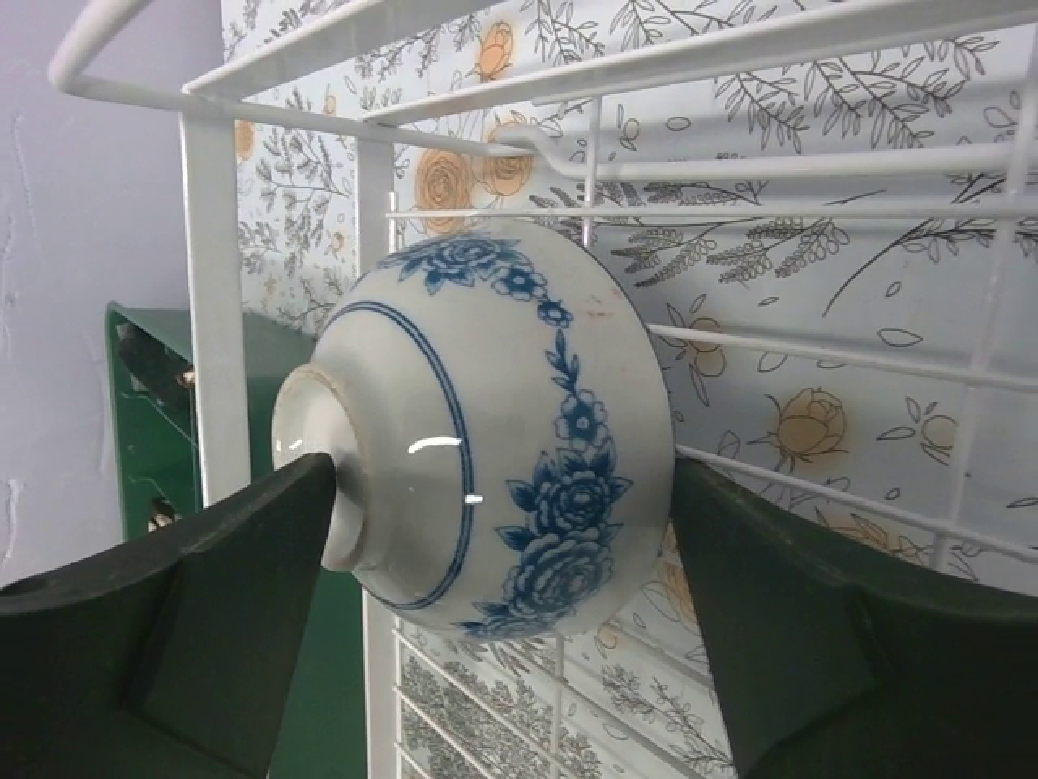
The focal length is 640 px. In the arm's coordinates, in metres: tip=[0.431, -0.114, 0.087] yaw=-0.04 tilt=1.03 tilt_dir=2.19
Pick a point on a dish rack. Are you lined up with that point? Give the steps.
Dish rack: at (849, 28)
Spot straight below the gripper: (500, 472)
Gap right in the image ≈ 0.067 m
Gap up in the image ≈ 0.082 m
Image right, in the arm's axes = (cos(yaw), sin(yaw)) = (cos(-0.04), sin(-0.04)) = (0.999, -0.040)
Image up, in the arm's axes = (-sin(yaw), cos(yaw)) = (0.040, 0.999)
Move = gap right · image right + gap up · image up = 0.067 · (0.999, -0.040) + 0.082 · (0.040, 0.999) = (0.070, 0.079) m
Target = tip + move = (0.431, -0.114) + (0.070, 0.079) = (0.501, -0.035) m
Distance to move = √(0.070² + 0.079²) = 0.106 m
Lined up (within 0.02 m)? 0.106 ≥ 0.02, so no
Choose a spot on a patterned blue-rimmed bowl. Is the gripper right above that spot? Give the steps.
Patterned blue-rimmed bowl: at (480, 390)
Spot straight below the gripper: (500, 472)
Gap right in the image ≈ 0.010 m (measured parallel to the ground, though from here the point appears left of the landing spot)
Gap up in the image ≈ 0.021 m
Image right, in the arm's axes = (cos(yaw), sin(yaw)) = (cos(-0.04), sin(-0.04)) = (0.999, -0.040)
Image up, in the arm's axes = (-sin(yaw), cos(yaw)) = (0.040, 0.999)
Move = gap right · image right + gap up · image up = 0.010 · (0.999, -0.040) + 0.021 · (0.040, 0.999) = (0.011, 0.021) m
Target = tip + move = (0.431, -0.114) + (0.011, 0.021) = (0.442, -0.093) m
Distance to move = √(0.011² + 0.021²) = 0.024 m
Lined up (within 0.02 m)? 0.024 ≥ 0.02, so no
